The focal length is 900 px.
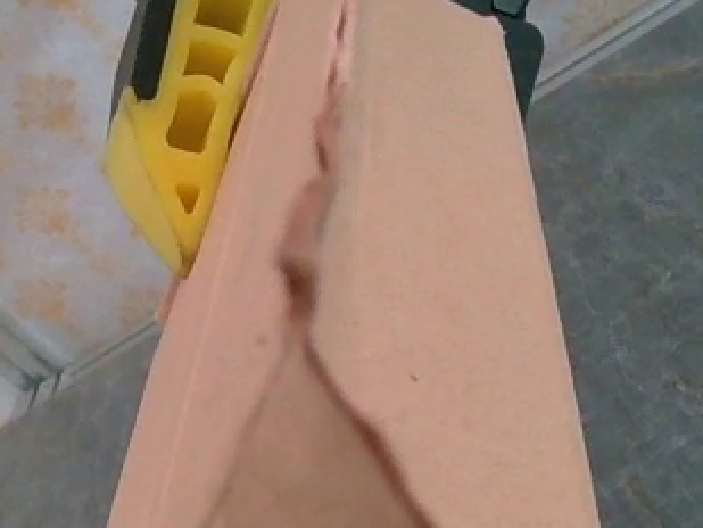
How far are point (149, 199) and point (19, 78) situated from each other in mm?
526

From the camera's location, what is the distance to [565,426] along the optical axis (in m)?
0.08

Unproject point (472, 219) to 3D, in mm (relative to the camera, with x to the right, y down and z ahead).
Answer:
(13, -5, 104)

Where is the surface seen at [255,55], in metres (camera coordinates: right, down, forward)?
(-0.019, -0.040, 0.180)

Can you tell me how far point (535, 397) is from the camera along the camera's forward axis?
0.277 feet

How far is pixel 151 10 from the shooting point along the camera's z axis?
180 millimetres

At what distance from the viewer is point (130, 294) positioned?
2.522ft

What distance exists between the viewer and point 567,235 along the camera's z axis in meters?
0.45

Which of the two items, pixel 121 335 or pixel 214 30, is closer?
pixel 214 30

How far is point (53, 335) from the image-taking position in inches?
31.26

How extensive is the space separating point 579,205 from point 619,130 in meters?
0.05

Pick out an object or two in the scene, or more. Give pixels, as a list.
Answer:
- box [374,492]

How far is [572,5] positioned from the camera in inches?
25.06

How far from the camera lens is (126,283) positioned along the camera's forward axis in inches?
30.01

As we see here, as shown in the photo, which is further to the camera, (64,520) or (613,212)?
(64,520)

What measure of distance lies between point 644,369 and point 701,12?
24.8 centimetres

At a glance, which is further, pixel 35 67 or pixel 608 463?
pixel 35 67

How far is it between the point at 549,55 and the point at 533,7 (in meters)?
0.04
